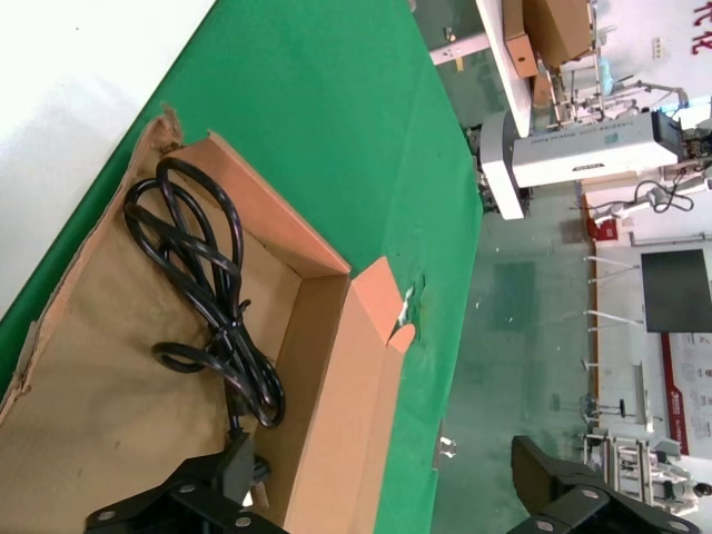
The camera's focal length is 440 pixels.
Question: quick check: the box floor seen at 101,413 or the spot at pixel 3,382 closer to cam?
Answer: the spot at pixel 3,382

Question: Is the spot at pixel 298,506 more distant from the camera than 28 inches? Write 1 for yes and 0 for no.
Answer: 0

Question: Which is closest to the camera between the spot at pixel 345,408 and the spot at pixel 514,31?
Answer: the spot at pixel 345,408

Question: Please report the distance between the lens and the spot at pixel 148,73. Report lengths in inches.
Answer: 11.6 inches

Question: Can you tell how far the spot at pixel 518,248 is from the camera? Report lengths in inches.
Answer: 161.0 inches

